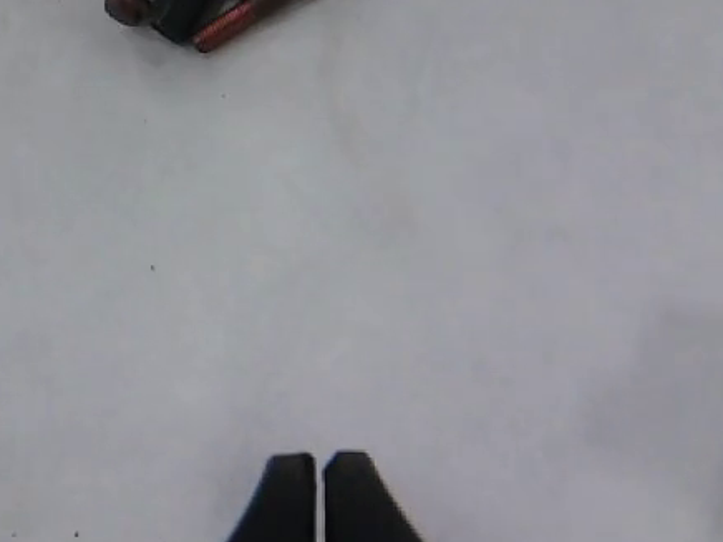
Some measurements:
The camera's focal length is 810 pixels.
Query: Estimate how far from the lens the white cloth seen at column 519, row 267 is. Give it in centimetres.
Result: 26.8 cm.
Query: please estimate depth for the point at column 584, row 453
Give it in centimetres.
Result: 25.3 cm.
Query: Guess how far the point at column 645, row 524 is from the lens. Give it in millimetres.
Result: 246 mm.
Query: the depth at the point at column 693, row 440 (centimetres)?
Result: 24.8 cm.
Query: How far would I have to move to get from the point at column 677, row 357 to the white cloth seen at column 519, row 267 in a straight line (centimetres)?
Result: 5.3 cm.
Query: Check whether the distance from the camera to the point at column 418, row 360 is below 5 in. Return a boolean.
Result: False
